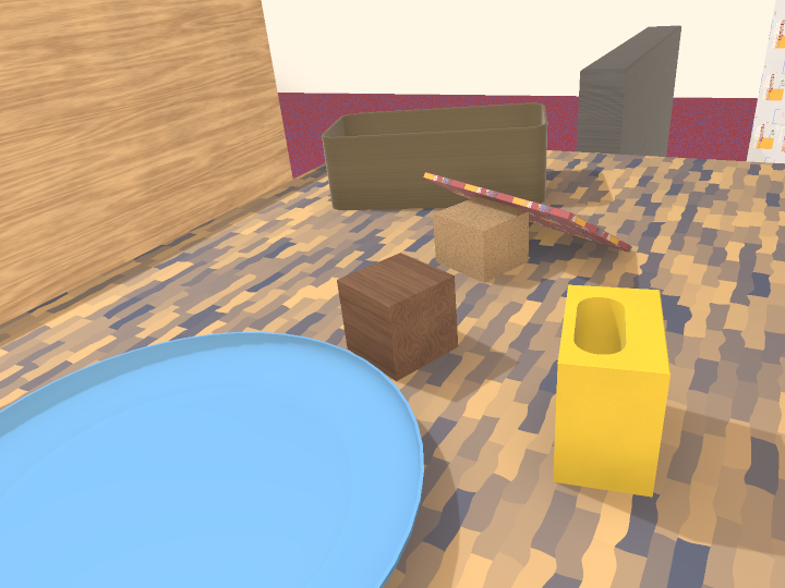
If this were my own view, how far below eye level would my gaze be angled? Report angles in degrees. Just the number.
28
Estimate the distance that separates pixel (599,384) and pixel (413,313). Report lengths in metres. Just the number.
0.137
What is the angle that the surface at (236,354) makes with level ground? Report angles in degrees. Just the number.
27
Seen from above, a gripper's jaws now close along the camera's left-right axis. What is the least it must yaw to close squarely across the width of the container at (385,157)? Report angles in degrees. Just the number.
77
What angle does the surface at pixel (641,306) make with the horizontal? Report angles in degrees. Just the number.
0
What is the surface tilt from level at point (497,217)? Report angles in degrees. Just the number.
1
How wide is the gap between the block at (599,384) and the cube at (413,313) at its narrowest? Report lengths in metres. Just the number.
0.080
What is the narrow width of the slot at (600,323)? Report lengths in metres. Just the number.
0.023
